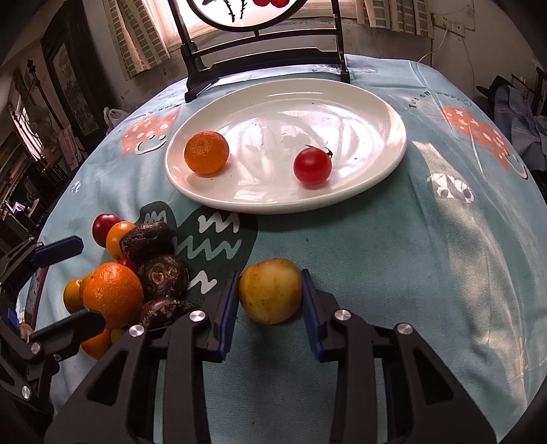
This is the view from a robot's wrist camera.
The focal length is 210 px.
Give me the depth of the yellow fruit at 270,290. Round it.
0.10 m
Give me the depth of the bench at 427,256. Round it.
0.12 m
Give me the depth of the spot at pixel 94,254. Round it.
0.19 m
